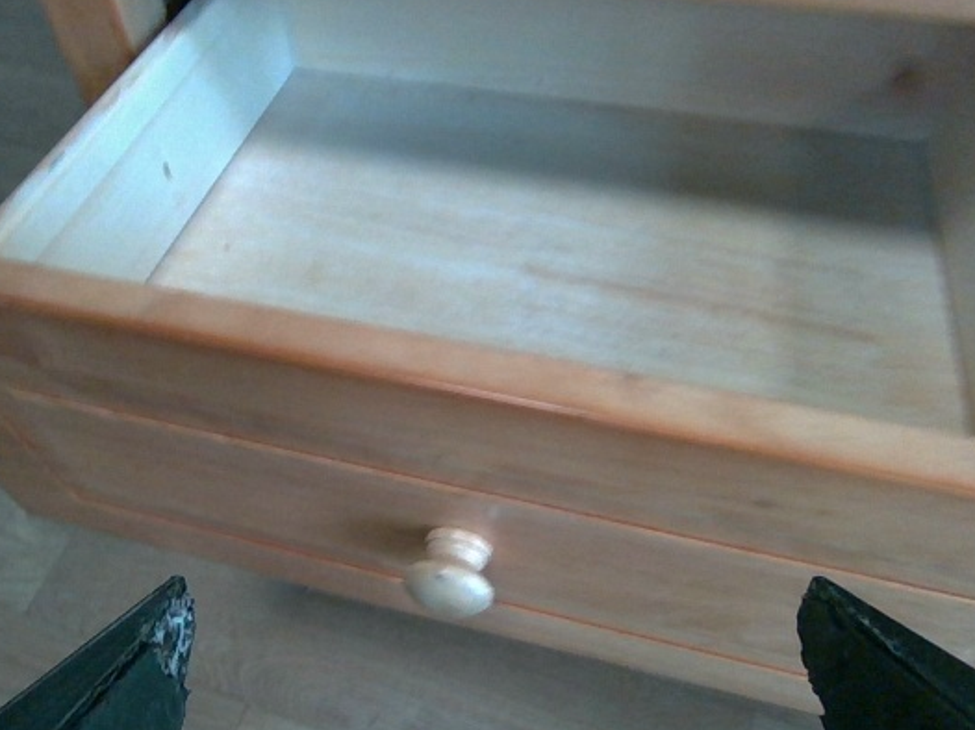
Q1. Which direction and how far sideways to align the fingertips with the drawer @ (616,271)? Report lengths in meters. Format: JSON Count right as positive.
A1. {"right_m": 0.075}

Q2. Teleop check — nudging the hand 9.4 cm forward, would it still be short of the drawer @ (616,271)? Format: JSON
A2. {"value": true}

